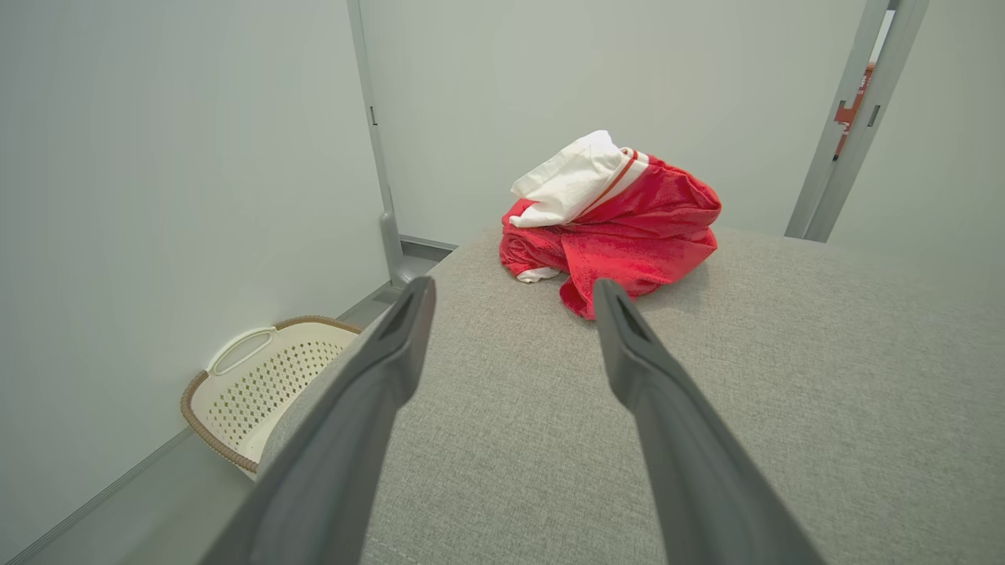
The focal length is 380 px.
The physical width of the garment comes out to 18 cm.
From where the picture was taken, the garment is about 34 cm away.
